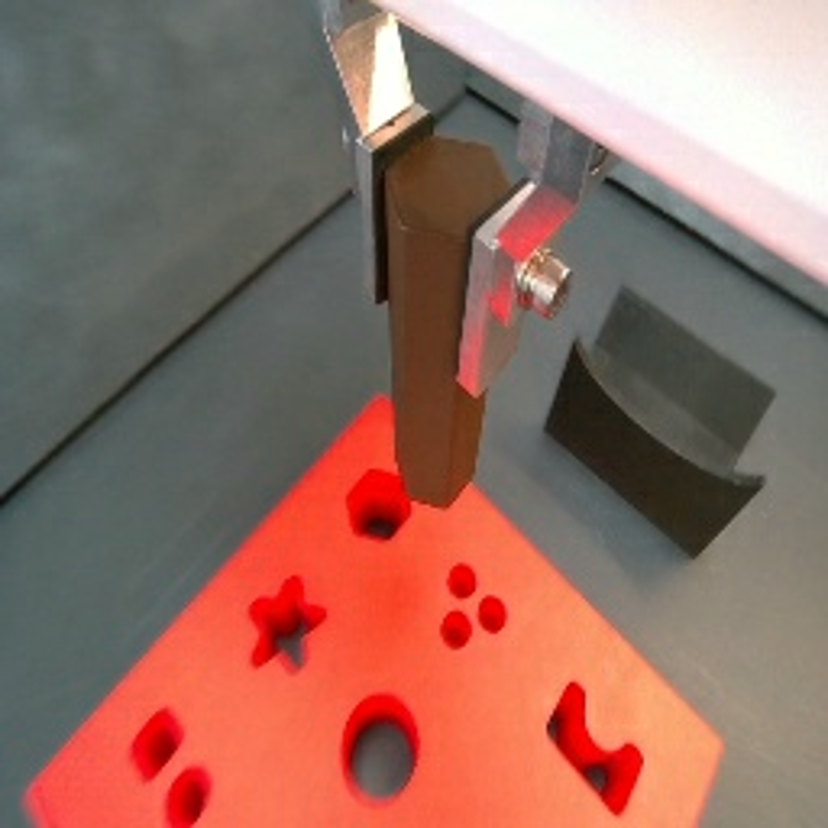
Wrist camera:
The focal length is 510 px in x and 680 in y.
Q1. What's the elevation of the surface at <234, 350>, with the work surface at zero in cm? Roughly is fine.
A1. 0

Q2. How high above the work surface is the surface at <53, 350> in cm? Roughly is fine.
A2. 4

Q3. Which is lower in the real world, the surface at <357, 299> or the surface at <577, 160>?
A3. surface at <357, 299>

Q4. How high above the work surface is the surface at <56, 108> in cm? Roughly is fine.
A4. 12

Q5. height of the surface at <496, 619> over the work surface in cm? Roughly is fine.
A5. 3

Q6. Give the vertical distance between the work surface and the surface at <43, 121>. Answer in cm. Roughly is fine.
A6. 11

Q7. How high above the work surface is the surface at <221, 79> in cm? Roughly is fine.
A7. 9

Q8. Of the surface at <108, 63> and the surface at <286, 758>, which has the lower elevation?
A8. surface at <286, 758>

